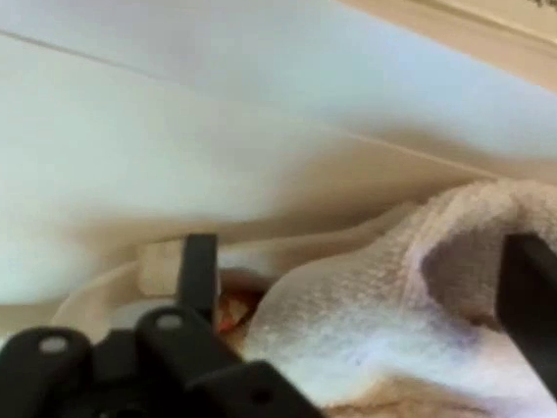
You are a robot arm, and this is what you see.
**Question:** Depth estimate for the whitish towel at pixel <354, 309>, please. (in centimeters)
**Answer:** 16.1cm

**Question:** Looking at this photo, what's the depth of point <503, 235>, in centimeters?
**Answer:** 16.6cm

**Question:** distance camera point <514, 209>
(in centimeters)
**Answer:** 16.3cm

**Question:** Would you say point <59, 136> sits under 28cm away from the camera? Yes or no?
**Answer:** yes

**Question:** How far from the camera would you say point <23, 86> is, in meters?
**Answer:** 0.142m

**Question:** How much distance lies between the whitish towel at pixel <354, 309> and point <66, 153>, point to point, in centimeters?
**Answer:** 7.4cm

